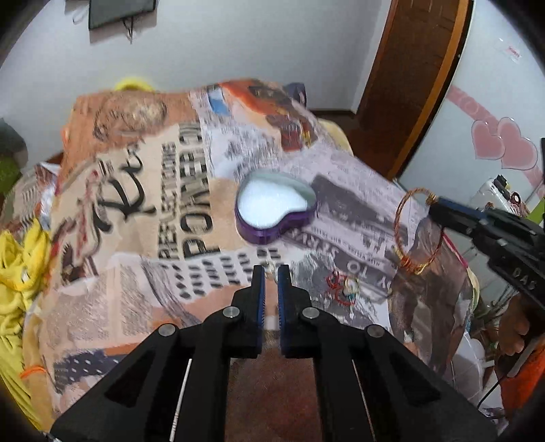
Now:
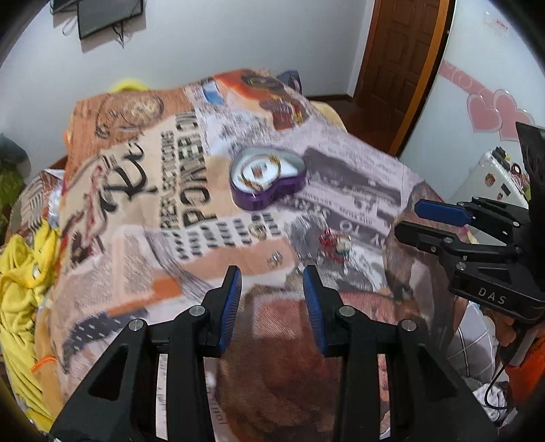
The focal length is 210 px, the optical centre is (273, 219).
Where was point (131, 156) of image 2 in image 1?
[129, 168]
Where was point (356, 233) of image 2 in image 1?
[364, 274]
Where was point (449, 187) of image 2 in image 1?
hidden
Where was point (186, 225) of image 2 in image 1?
[186, 256]
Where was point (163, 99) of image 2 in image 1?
[166, 104]
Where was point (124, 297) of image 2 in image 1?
[122, 337]
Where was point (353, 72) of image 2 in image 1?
[359, 89]
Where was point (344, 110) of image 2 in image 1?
[347, 127]
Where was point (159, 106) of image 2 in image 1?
[162, 111]
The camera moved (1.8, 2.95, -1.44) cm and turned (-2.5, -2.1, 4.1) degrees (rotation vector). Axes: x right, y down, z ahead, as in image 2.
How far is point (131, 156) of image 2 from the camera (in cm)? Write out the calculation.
In image 1: (129, 168)
Lens distortion: too large to triangulate
Depth ≈ 27.1 cm
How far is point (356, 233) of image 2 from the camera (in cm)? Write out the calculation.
In image 1: (364, 274)
Lens distortion: too large to triangulate
Depth ≈ 22.8 cm
